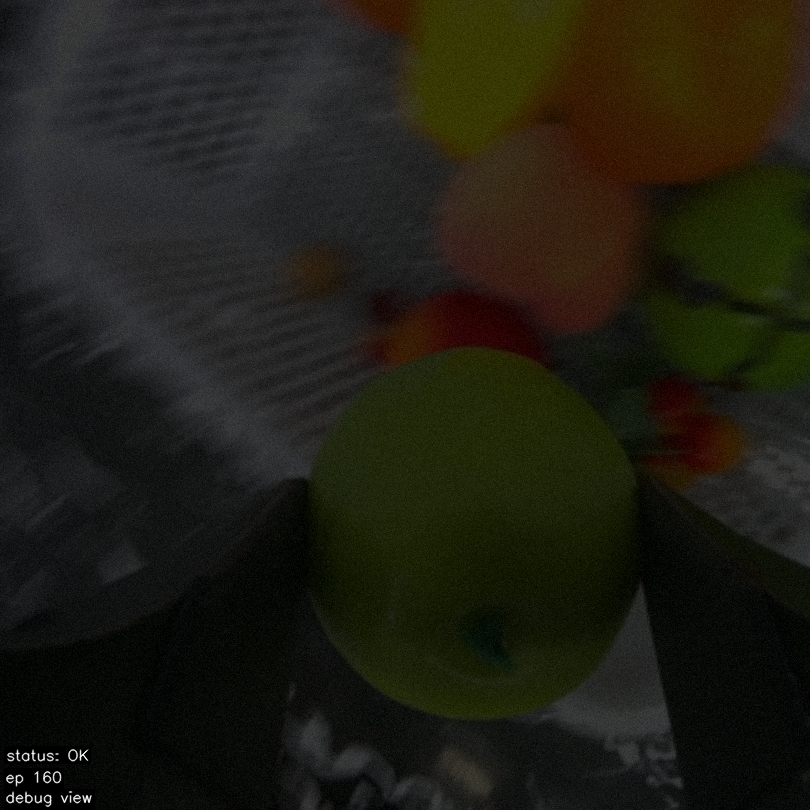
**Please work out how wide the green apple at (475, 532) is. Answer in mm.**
65 millimetres

